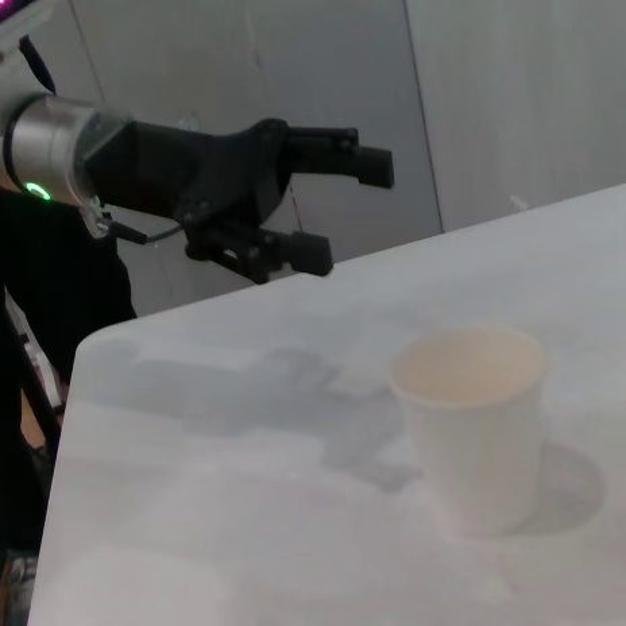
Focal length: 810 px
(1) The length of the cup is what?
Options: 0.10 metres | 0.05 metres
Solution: 0.10 metres
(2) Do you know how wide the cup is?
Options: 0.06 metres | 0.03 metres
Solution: 0.06 metres
